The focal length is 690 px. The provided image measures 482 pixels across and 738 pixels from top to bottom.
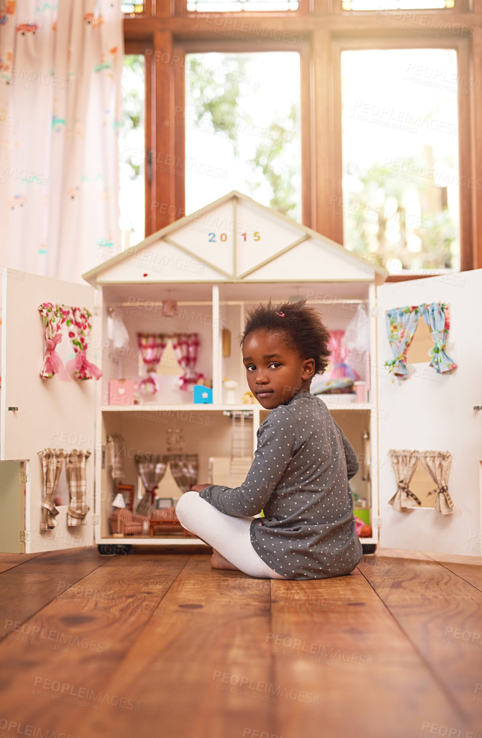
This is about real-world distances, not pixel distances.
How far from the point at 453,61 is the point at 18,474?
3.09 metres

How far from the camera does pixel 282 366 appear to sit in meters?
2.17

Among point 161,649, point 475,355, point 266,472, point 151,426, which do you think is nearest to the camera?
point 161,649

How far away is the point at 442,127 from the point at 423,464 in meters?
2.01

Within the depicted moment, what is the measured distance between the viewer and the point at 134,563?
8.07 feet

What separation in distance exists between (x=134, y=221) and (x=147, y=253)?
95 centimetres

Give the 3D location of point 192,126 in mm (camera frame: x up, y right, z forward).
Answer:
(1311, -264, 3704)

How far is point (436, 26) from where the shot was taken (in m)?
3.66

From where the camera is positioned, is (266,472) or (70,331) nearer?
(266,472)

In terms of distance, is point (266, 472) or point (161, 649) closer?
point (161, 649)

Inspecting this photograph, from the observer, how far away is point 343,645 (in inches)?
55.1

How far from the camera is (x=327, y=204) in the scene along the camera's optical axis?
3.61 m

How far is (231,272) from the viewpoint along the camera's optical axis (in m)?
2.74

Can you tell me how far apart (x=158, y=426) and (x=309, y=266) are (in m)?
1.08

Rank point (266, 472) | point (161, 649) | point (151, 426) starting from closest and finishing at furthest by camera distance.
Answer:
point (161, 649)
point (266, 472)
point (151, 426)

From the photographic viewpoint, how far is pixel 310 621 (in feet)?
5.24

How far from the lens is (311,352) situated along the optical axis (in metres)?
2.22

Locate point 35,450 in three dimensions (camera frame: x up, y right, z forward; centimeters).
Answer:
(-30, -75, 252)

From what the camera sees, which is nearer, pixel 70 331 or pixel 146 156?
pixel 70 331

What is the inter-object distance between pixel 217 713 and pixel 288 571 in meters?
1.02

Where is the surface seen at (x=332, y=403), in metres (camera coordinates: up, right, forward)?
(-0.14, 0.37, 2.78)

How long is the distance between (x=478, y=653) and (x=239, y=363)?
2064 mm

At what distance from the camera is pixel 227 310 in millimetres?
3223
